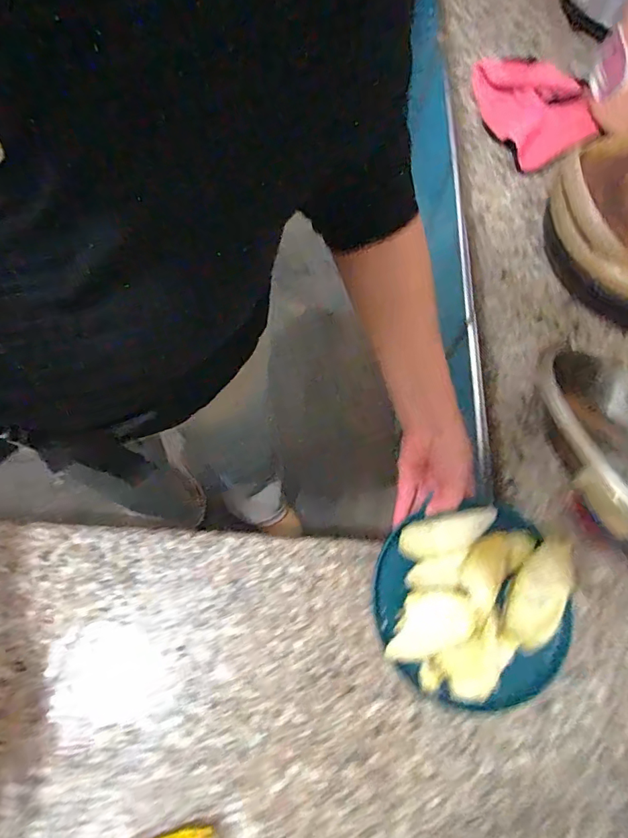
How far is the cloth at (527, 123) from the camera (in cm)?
83.1
